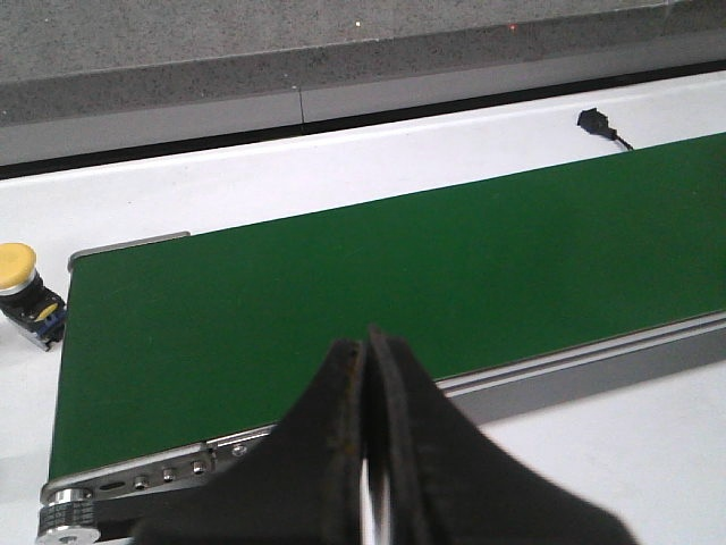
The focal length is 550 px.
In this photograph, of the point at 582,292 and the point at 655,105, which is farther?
the point at 655,105

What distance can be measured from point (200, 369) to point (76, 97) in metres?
0.305

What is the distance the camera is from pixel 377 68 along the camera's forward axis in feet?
1.737

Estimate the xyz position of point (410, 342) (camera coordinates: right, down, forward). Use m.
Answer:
(0.026, 0.054, 0.317)

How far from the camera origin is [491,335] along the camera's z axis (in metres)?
0.323

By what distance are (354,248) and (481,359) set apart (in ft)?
0.367

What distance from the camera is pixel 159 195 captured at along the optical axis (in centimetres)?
50.5

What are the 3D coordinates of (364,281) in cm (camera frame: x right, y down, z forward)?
(0.0, 2.1, 35.3)

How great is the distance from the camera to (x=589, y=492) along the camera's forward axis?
1.093ft

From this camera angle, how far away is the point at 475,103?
0.595m

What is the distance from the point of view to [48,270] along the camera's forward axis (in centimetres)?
44.8

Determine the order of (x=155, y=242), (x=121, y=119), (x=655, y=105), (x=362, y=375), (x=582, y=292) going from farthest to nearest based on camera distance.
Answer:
(x=655, y=105) → (x=121, y=119) → (x=155, y=242) → (x=582, y=292) → (x=362, y=375)

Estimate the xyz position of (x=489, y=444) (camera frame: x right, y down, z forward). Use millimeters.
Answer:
(17, 27, 76)

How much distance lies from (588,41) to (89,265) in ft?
1.628

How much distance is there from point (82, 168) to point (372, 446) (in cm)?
51.4

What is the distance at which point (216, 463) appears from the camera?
28.7 cm

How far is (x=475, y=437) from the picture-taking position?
7.7 cm

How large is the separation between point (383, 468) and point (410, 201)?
316mm

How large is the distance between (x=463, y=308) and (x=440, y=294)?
17mm

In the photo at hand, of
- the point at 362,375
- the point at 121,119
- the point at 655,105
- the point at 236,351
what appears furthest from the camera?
the point at 655,105

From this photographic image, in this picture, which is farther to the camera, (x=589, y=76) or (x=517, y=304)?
(x=589, y=76)

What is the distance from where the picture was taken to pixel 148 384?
307mm

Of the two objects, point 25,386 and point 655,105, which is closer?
point 25,386
